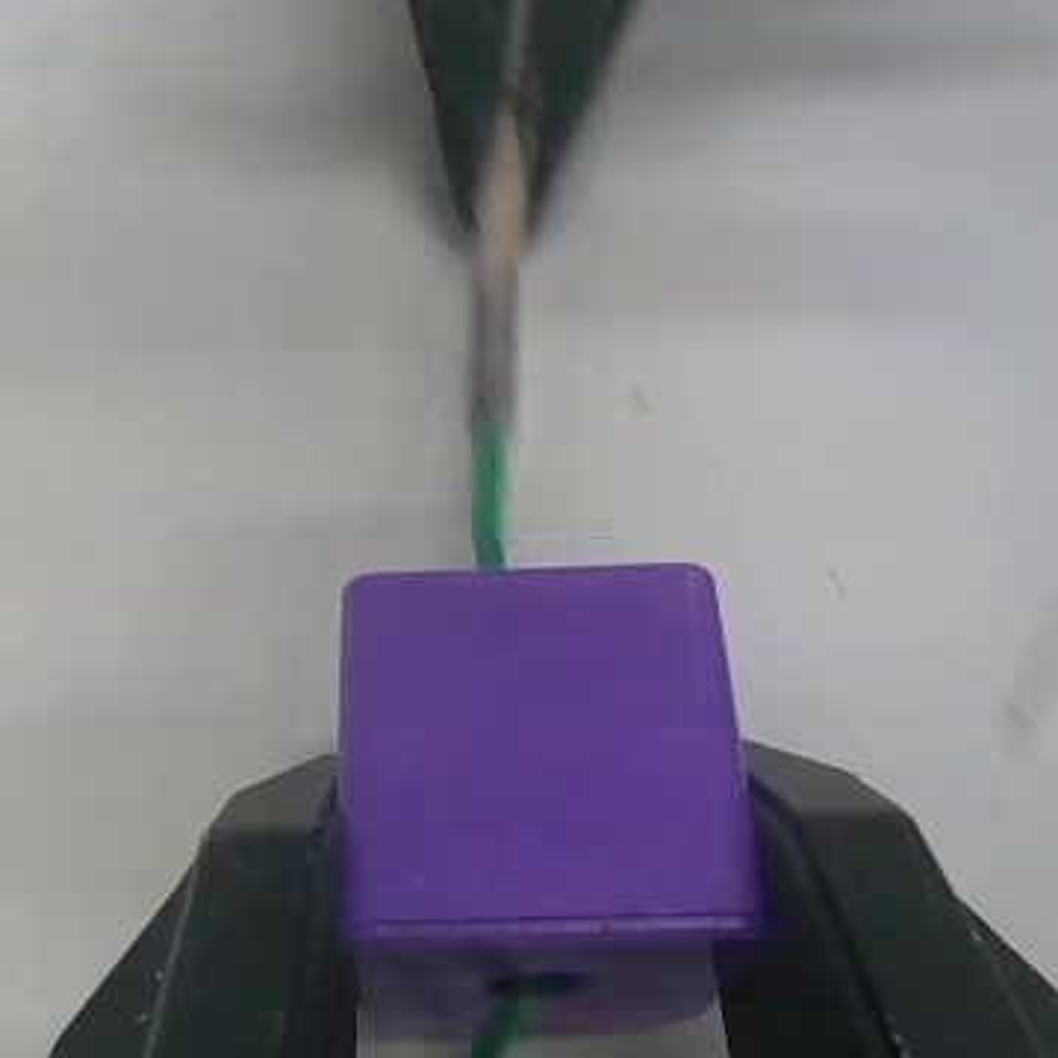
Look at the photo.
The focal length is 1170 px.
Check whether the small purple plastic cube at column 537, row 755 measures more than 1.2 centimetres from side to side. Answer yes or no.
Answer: yes
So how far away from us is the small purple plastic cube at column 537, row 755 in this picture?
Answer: around 81 millimetres
